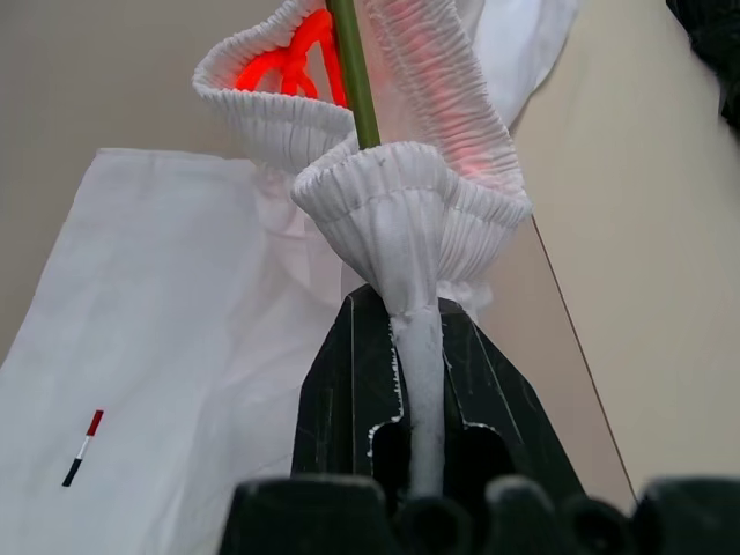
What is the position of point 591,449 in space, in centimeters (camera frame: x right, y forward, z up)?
(13.1, 26.6, -10.1)

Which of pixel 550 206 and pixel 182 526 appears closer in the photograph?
pixel 182 526

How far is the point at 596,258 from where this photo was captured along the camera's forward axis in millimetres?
310

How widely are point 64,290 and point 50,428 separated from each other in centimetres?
6.9

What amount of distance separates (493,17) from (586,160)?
0.14 m

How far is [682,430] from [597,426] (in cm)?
5.8

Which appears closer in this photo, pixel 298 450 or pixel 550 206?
pixel 298 450

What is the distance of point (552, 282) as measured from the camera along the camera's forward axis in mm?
297

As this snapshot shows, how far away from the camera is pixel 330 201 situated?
2.96 inches

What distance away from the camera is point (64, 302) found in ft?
0.78

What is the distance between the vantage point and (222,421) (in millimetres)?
228

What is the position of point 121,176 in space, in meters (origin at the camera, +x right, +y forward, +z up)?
(-0.143, 0.265, 0.058)

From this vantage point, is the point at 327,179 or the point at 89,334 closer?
the point at 327,179

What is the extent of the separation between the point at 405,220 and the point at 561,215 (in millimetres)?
279

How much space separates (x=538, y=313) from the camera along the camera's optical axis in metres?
0.29

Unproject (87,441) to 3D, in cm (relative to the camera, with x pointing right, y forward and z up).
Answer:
(-13.5, 21.9, -8.0)

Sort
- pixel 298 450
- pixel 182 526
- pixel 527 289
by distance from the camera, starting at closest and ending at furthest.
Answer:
pixel 298 450 → pixel 182 526 → pixel 527 289

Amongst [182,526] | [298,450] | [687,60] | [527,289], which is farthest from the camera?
[687,60]

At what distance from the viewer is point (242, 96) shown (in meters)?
0.11

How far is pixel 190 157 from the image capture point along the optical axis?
27.3cm

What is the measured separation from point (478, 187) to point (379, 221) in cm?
4.3

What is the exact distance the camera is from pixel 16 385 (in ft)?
0.72
